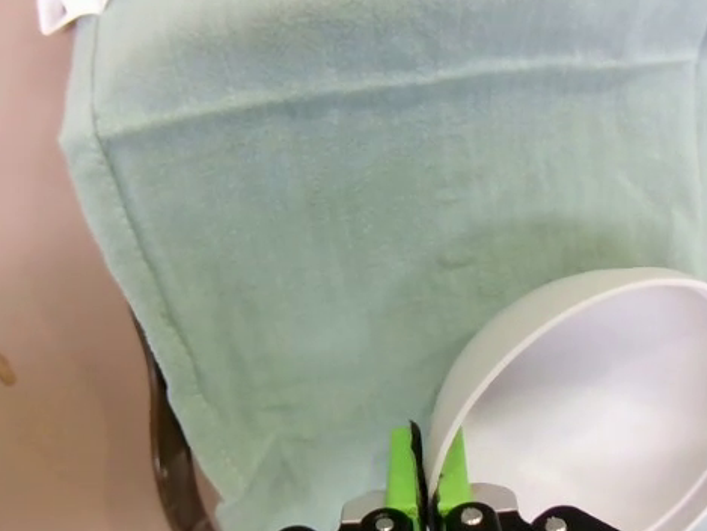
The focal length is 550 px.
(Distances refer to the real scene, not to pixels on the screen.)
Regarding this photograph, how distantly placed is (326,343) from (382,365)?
0.067 feet

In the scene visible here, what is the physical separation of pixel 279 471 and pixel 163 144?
0.363 feet

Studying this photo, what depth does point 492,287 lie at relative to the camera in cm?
17.2

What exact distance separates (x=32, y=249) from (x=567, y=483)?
0.19 meters

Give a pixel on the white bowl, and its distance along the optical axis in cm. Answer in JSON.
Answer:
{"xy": [618, 403], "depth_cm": 15.9}

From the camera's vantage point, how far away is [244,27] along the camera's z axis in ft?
0.41

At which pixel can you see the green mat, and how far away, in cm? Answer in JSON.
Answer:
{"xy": [407, 118], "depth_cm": 14.6}

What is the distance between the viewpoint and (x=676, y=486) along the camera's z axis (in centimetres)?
15.2

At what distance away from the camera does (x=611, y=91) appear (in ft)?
0.49

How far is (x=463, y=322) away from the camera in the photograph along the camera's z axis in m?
0.17

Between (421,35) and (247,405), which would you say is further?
(247,405)

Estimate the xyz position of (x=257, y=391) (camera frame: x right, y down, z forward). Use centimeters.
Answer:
(-3.0, 3.9, 16.4)

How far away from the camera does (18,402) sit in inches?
6.85

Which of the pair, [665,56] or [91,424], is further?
[91,424]

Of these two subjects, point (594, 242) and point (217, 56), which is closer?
point (217, 56)

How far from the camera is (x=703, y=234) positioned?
0.562ft

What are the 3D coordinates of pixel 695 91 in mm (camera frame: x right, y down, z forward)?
(115, -59, 153)

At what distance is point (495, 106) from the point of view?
0.487 feet

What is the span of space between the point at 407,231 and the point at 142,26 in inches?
3.76
